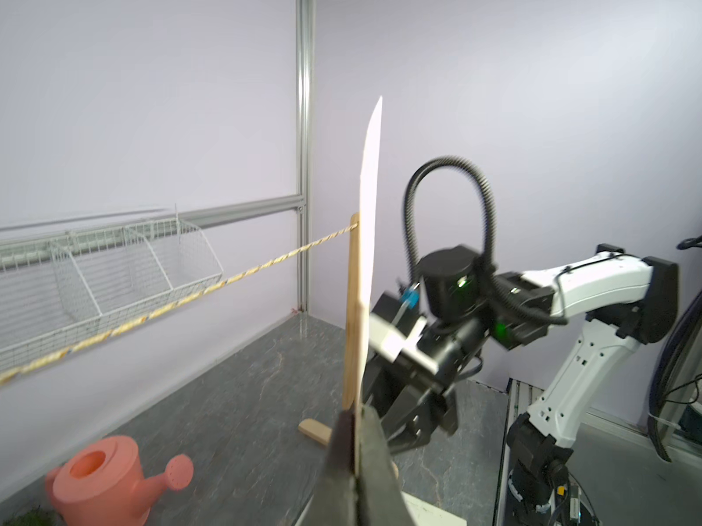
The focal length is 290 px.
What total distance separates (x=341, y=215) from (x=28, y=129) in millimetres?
686

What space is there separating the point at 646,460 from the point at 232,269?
40.68 inches

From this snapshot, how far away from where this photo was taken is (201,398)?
697 millimetres

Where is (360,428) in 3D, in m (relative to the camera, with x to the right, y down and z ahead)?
(0.003, 0.043, 0.083)

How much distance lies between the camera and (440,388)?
28.3 centimetres

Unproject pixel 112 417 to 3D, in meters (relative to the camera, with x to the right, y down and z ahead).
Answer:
(-0.510, 0.311, 0.633)

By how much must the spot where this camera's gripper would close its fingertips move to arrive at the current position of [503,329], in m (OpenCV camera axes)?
(0.165, 0.018, 0.226)

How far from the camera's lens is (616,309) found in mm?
423

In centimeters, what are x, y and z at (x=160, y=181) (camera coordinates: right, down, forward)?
(-39.9, -16.0, 61.6)

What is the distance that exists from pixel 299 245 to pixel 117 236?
0.550 metres

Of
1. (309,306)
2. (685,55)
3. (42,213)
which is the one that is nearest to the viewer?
(42,213)

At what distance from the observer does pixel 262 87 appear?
779 millimetres

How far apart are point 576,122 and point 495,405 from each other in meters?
0.628

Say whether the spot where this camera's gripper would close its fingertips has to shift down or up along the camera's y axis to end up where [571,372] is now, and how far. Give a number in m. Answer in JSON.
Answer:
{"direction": "down", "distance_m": 0.110}

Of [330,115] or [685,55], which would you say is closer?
[685,55]

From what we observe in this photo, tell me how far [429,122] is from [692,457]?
2.951 ft

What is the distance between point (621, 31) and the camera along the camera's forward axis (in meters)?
0.556

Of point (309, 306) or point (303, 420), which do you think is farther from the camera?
point (309, 306)

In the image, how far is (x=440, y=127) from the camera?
74.8 cm

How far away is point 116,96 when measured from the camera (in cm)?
52.4

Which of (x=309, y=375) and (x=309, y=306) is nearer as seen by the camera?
(x=309, y=375)

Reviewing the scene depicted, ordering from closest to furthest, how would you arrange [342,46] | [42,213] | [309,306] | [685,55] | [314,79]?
1. [42,213]
2. [685,55]
3. [342,46]
4. [314,79]
5. [309,306]

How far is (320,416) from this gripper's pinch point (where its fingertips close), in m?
0.640

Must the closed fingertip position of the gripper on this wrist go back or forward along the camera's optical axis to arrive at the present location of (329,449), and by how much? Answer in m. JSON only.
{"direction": "back", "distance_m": 0.019}

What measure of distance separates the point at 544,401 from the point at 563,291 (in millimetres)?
223

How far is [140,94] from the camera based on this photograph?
1.816ft

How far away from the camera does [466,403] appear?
28.91 inches
